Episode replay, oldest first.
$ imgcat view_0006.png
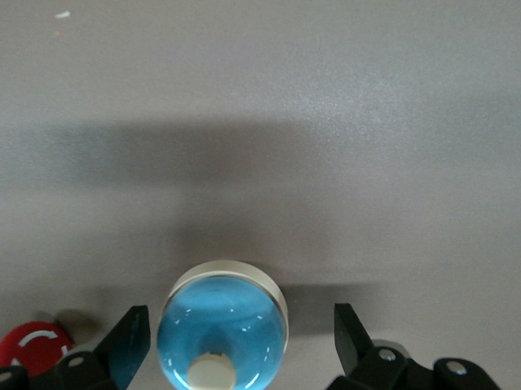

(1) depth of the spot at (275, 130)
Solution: 5.6in
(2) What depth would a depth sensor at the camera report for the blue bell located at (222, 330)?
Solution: 5.0in
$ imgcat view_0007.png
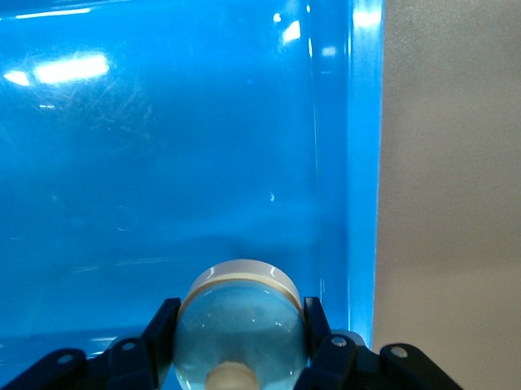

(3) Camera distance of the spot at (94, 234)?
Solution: 7.4in
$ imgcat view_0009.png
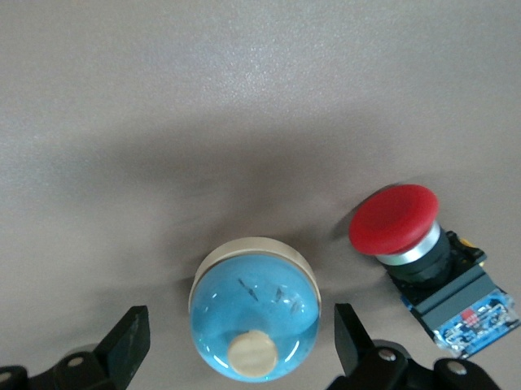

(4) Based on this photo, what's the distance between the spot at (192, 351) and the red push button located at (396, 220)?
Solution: 4.8in
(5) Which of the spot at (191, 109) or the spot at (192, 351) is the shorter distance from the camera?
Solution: the spot at (191, 109)
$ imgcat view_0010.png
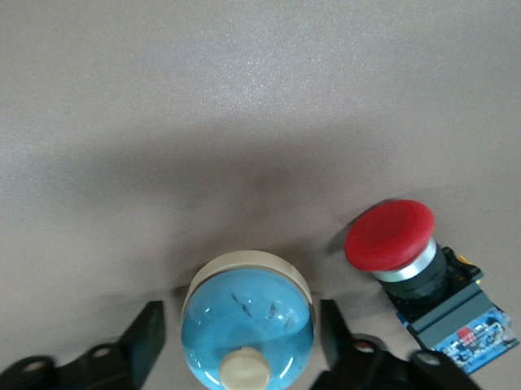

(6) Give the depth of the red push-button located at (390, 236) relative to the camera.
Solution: 4.7in
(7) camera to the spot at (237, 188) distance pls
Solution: 5.5in
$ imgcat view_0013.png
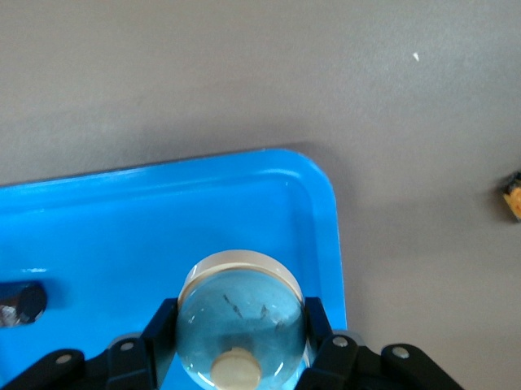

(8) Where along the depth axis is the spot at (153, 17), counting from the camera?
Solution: 7.8in
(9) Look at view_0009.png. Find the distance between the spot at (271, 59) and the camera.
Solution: 5.0in
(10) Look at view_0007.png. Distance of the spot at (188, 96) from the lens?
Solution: 6.1in
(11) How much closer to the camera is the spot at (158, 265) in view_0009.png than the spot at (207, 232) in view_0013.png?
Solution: 3.1in
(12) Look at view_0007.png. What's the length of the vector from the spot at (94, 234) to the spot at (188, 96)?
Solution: 4.0in
